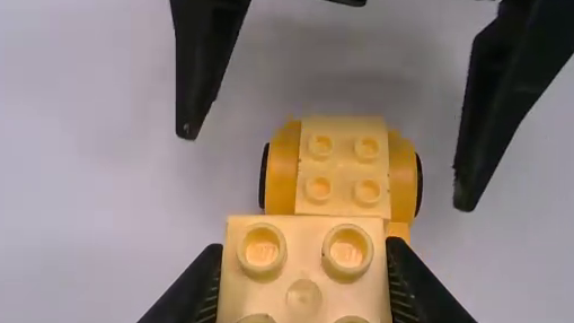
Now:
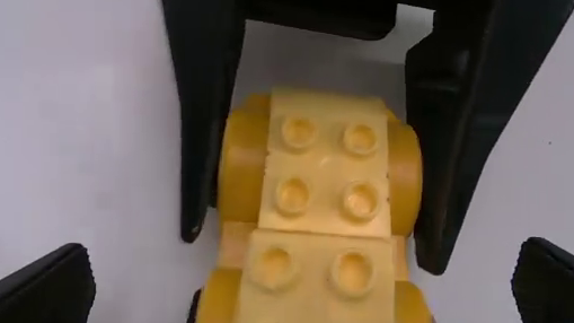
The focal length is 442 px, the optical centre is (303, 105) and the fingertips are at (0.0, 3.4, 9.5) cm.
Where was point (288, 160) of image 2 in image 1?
[314, 165]
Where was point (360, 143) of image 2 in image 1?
[367, 152]
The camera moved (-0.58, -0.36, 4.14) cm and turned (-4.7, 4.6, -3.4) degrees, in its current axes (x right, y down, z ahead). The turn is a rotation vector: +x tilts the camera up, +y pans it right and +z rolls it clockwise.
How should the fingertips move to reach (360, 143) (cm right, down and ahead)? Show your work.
In image 1: (367, 152)
Lens distortion: small
Corrected for the turn = (367, 152) rotated by (4.7, -4.6, 3.4) degrees = (329, 118)
Shift in x = 329 − 360 = -31 px
Pixels from centre = 329 − 303 = 26 px
Depth = (focal length × move right − pixels from centre × move ahead) ÷ shift = (442 × (-0.58) − 26 × 4.14) ÷ (-31) = (-256.36 − 107.64) ÷ (-31) = -364 ÷ (-31) = 11.7 cm
Right of the camera = (x − centre x) × depth ÷ focal length = (360 − 303) × 11.7 ÷ 442 = 1.5 cm
Down from the camera = (y − centre y) × depth ÷ focal length = (143 − 105) × 11.7 ÷ 442 = 1.0 cm
From the fingertips = (right, down, depth) − fingertips = (1.5, 1.0, 11.7) − (0.0, 3.4, 9.5) = (1.5, -2.4, 2.2) cm
If I closed now, would that point be between the fingertips? no
